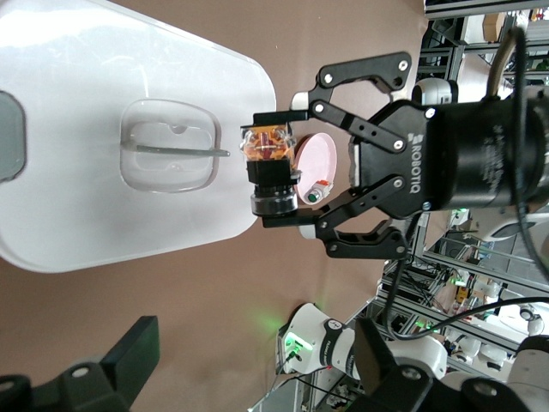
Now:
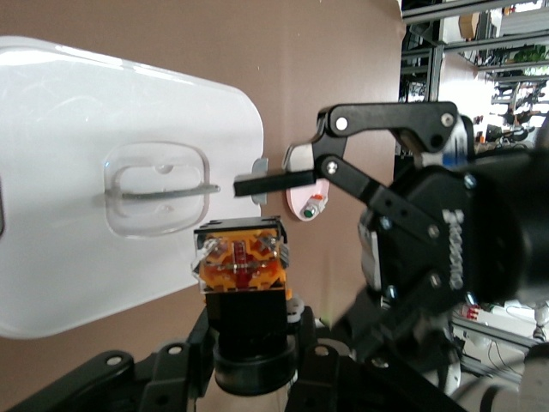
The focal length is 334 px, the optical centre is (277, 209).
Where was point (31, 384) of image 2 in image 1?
[36, 326]
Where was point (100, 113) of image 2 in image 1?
[122, 66]
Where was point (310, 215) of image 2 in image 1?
[314, 199]
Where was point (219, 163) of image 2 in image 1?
[230, 130]
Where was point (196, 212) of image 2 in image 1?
[205, 175]
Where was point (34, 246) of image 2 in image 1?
[52, 185]
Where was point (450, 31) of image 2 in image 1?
[473, 32]
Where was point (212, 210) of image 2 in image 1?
[220, 175]
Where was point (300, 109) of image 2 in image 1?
hidden
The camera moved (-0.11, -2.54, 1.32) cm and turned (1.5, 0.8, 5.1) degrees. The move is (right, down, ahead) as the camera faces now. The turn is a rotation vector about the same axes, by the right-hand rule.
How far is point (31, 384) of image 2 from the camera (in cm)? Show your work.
Same point in image 1: (36, 326)
Lens distortion: small
With the camera's turn undone = (36, 326) rotated by (-1.5, -0.8, -5.1) degrees = (38, 359)
Parallax in y = 359 - 384 = -25 px
Pixels from centre = 359 - 209 = 150 px
Depth = (focal length * move down - pixels from centre * move ahead) / parallax = (334 * (-2.54) - 150 * 1.32) / (-25) = (-848.36 - 198) / (-25) = -1046.36 / (-25) = 41.9 cm
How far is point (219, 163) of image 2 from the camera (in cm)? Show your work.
Same point in image 1: (230, 130)
Lens distortion: small
With the camera's turn undone = (230, 130) rotated by (-1.5, -0.8, -5.1) degrees = (219, 144)
Parallax in y = 144 - 163 = -19 px
Pixels from centre = 144 - 209 = -65 px
Depth = (focal length * move down - pixels from centre * move ahead) / parallax = (334 * (-2.54) - (-65) * 1.32) / (-19) = (-848.36 - (-85.8)) / (-19) = -762.56 / (-19) = 40.1 cm
